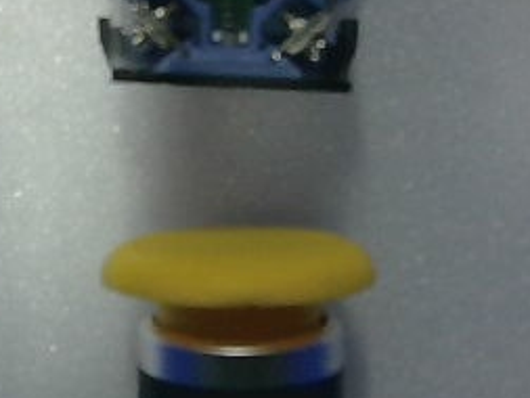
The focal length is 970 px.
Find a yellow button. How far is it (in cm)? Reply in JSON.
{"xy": [200, 269], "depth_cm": 13.7}
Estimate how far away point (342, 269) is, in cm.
14.0
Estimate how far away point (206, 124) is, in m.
0.16
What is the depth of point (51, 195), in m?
0.16
